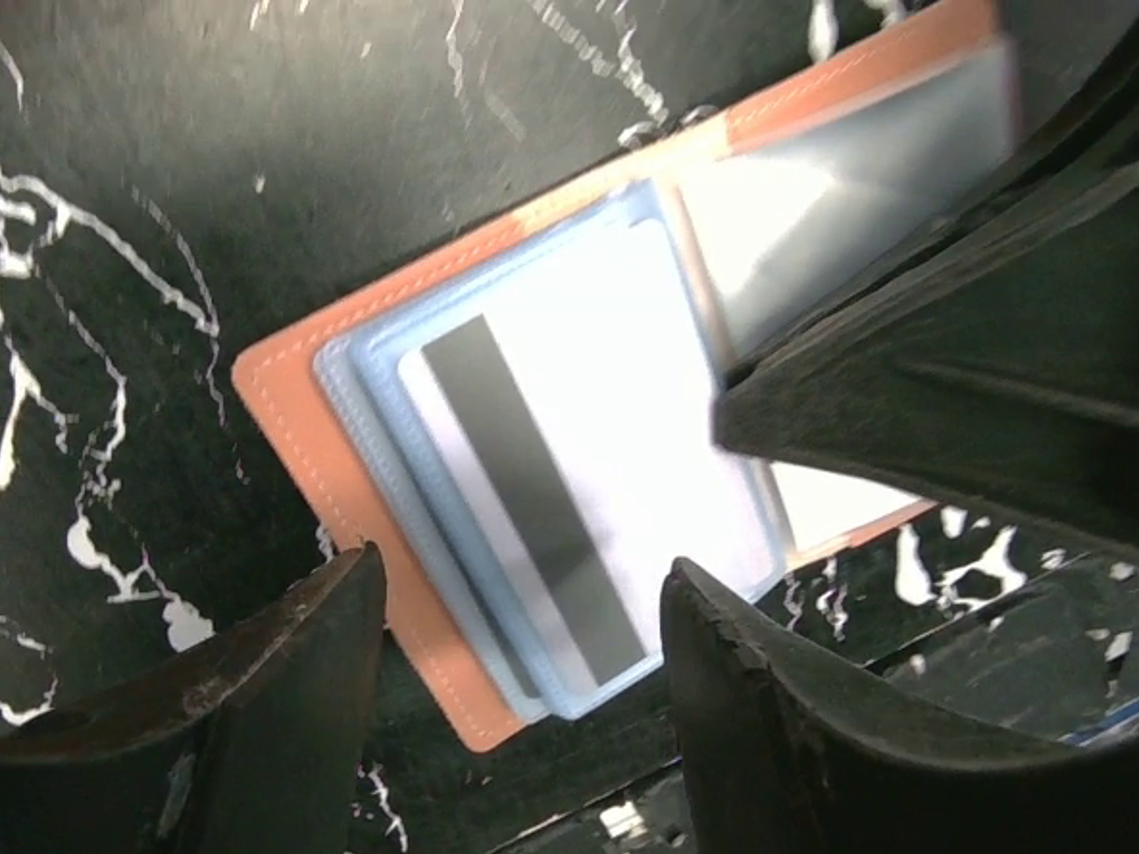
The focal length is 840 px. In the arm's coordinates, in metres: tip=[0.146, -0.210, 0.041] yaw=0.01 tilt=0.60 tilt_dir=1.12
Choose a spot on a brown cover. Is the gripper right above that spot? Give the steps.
Brown cover: pixel (445, 664)
Where the gripper would land: (495, 536)
Offset right in the picture ≈ -0.009 m
Offset up in the picture ≈ -0.033 m
Picture right, in the arm's axes = (cos(yaw), sin(yaw)) = (cos(0.01), sin(0.01)) = (1.000, 0.010)
Picture up, in the arm's axes = (-sin(yaw), cos(yaw)) = (-0.010, 1.000)
Move = offset right * picture right + offset up * picture up = -0.009 * (1.000, 0.010) + (-0.033) * (-0.010, 1.000) = (-0.009, -0.033) m
Target = tip + move = (0.146, -0.210) + (-0.009, -0.033) = (0.137, -0.243) m
Length of the move = sqrt((-0.009)^2 + (-0.033)^2) = 0.034 m
Lined up (within 0.02 m)? 0.034 >= 0.02, so no
